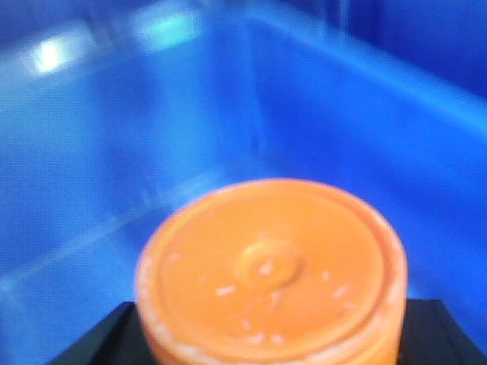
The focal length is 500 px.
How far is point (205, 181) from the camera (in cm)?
49.3
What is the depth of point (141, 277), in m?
0.087
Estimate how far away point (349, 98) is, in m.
0.360
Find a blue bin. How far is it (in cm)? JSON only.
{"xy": [469, 161], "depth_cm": 29.2}
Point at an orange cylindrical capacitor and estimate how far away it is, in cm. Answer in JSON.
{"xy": [273, 304], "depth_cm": 7.9}
